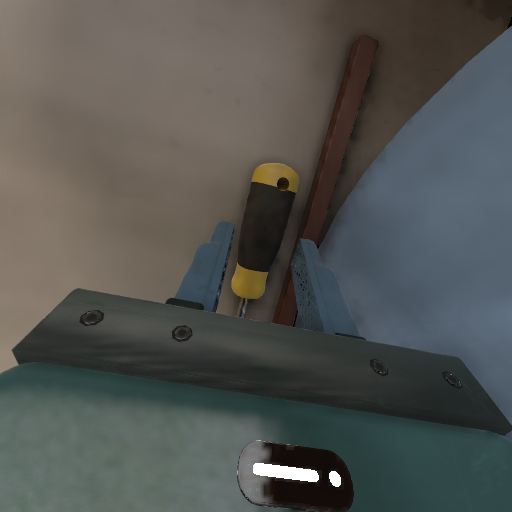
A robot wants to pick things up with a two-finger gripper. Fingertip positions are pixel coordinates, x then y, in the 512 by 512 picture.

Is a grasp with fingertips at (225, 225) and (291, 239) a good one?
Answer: Yes

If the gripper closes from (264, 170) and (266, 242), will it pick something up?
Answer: No

